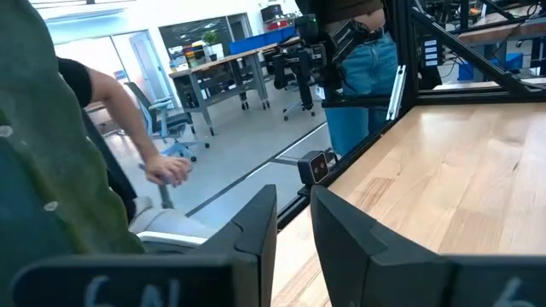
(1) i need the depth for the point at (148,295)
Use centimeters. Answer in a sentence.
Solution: Seen from the camera, the point at (148,295) lies at a depth of 3.6 cm.
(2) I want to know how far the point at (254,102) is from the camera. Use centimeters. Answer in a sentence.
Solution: The point at (254,102) is at a depth of 500.2 cm.
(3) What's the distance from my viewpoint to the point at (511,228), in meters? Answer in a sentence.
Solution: The point at (511,228) appears at a camera distance of 0.295 m.
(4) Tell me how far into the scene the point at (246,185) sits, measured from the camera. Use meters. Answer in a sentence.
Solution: Along the camera's viewing axis, the point at (246,185) is 2.348 m out.
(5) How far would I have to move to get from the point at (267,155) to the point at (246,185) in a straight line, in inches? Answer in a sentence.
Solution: The 3D distance between the point at (267,155) and the point at (246,185) comes to 20.7 in.
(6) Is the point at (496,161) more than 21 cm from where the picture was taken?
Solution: Yes.
